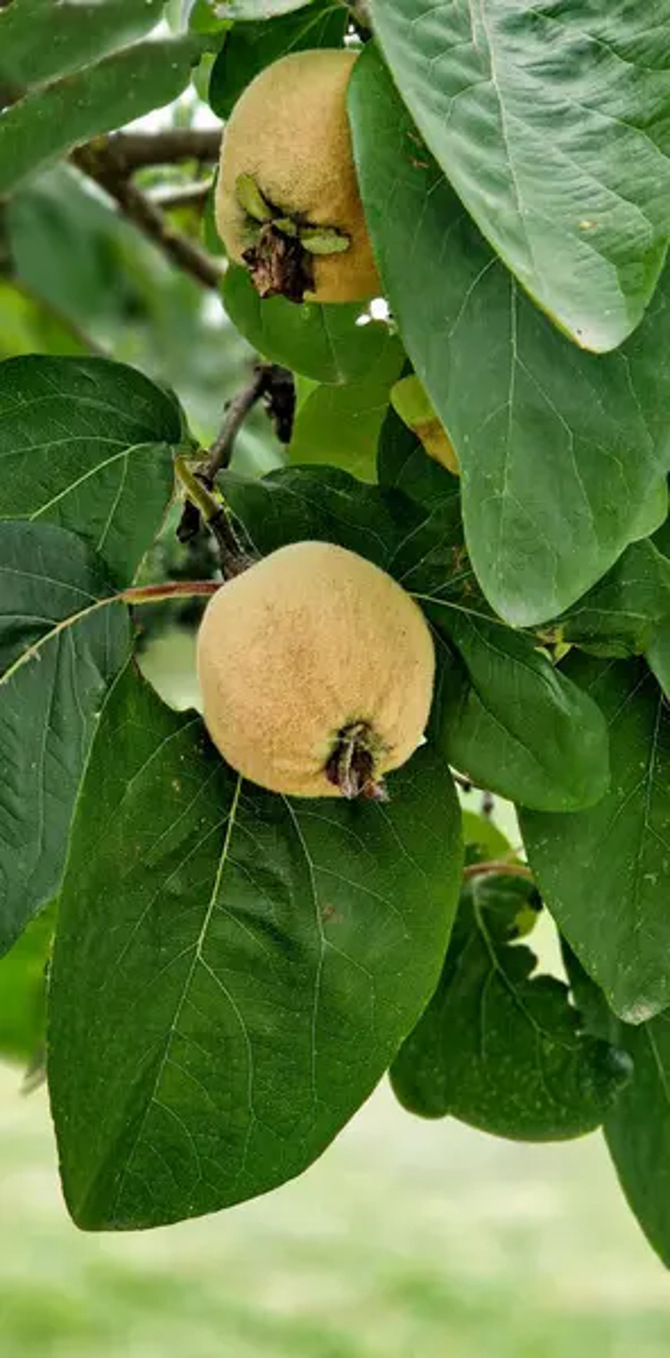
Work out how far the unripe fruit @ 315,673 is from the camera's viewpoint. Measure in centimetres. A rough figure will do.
53 cm.
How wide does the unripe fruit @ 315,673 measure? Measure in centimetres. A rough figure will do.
5 cm.
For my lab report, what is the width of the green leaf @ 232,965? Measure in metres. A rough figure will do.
0.08 m.
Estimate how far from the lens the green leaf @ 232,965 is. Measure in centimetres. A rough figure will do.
59 cm.
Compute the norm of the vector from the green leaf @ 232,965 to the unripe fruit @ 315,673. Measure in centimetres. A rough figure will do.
9 cm.
